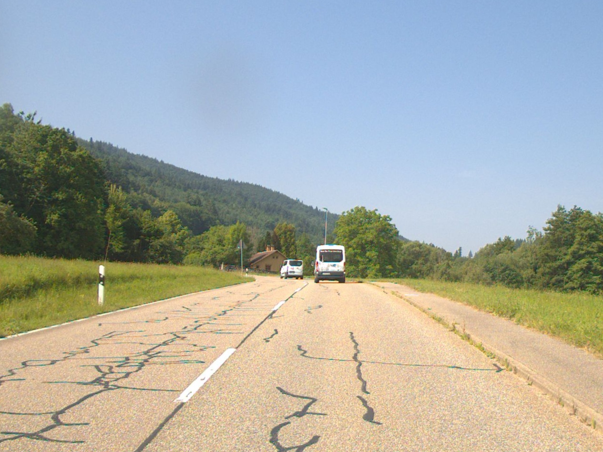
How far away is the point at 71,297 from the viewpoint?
20.5 meters

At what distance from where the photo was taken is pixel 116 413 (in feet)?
23.2

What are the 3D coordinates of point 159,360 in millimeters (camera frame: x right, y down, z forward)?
(-1866, 1703, 10276)

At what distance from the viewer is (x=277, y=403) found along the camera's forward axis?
24.3 ft

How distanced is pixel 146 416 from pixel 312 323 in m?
8.93

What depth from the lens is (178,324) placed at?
15.6 meters

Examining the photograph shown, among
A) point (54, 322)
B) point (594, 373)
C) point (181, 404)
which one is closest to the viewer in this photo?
point (181, 404)

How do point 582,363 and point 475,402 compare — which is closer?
point 475,402

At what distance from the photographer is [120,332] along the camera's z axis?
13893 millimetres

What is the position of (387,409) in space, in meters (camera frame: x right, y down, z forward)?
(0.81, 1.67, 7.24)

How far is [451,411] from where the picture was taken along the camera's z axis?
7.19 metres

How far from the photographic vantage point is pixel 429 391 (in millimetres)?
8087

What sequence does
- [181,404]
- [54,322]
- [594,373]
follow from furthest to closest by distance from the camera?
[54,322], [594,373], [181,404]

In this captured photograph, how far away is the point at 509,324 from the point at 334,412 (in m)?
8.46

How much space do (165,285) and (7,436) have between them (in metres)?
25.4

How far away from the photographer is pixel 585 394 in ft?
24.4

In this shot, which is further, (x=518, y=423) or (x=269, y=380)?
(x=269, y=380)

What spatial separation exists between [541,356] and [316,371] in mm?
3098

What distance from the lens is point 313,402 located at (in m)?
7.59

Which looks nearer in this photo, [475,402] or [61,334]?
[475,402]

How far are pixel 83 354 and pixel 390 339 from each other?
492 centimetres

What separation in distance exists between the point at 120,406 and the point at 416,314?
11.2 meters

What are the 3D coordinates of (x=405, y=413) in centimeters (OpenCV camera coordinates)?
(95, 164, 696)
